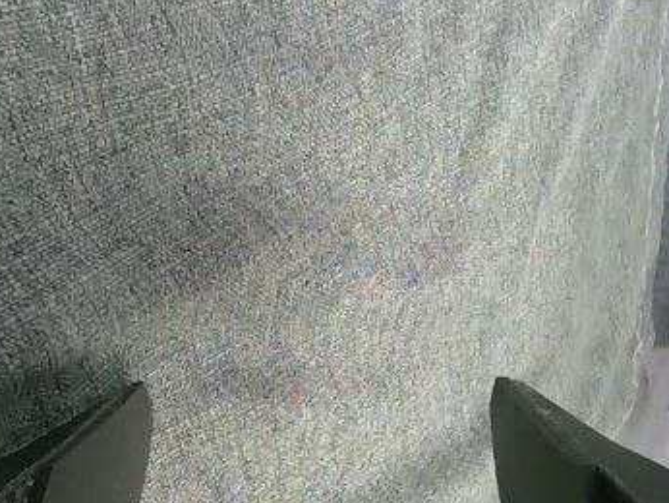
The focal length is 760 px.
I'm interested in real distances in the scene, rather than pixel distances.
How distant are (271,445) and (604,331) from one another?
0.862 feet

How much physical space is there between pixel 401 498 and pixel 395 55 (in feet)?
0.472

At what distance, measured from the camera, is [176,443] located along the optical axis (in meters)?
0.162

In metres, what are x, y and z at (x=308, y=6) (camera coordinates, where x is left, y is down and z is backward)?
(0.006, -0.053, -0.170)

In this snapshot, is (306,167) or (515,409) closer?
(515,409)

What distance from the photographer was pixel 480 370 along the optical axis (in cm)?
28.3

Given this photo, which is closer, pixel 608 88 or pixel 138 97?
pixel 138 97

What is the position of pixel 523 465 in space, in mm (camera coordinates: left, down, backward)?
(-31, 35, -124)

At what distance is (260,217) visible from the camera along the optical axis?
0.169 meters

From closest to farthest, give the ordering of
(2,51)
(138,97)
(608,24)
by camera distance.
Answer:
(2,51)
(138,97)
(608,24)

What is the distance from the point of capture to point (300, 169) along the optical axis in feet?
0.582

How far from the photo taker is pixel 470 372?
27.6 cm

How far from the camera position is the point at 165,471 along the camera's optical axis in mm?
160

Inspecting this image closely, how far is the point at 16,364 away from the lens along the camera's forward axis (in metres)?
0.128

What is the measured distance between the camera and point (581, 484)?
95 mm

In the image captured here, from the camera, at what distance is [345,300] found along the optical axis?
203 mm

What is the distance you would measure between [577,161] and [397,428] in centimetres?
14.5

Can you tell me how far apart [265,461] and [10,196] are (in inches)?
3.83

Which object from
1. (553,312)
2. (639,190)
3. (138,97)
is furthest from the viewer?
(639,190)

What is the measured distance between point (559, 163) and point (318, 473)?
0.163m

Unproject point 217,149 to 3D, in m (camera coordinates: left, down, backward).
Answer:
(0.024, -0.020, -0.156)

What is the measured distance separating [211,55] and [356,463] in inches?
5.11

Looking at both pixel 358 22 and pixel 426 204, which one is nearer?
pixel 358 22
